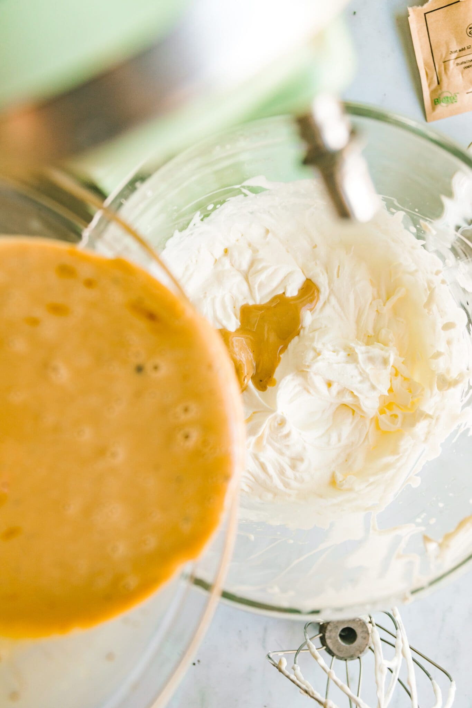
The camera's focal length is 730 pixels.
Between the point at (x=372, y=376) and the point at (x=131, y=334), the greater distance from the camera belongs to the point at (x=372, y=376).
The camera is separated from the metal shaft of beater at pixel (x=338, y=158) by 10.3 inches.
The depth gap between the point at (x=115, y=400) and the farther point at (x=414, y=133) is 3.3 inches.
